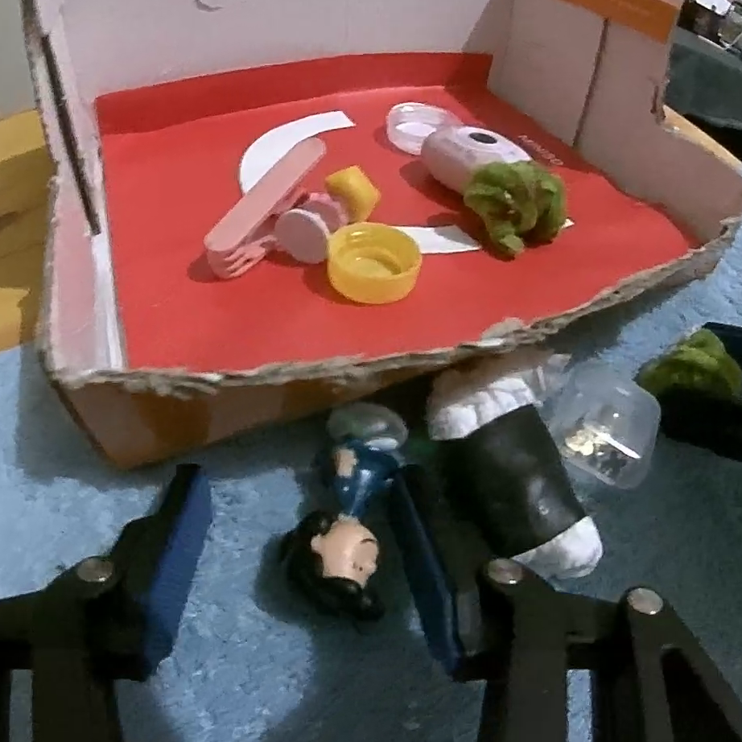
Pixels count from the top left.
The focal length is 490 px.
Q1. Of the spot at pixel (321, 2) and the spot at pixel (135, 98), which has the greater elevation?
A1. the spot at pixel (321, 2)

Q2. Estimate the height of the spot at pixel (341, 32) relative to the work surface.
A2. about 4.2 cm

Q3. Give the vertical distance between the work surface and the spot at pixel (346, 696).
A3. about 0.0 cm

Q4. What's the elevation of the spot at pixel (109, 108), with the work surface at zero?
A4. about 2.0 cm

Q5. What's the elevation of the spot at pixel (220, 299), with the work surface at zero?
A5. about 0.0 cm

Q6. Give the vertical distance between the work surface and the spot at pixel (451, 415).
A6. about 1.8 cm

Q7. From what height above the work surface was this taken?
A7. about 12.1 cm

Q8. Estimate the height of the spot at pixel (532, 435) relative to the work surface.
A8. about 1.8 cm

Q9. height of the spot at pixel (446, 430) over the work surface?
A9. about 1.5 cm

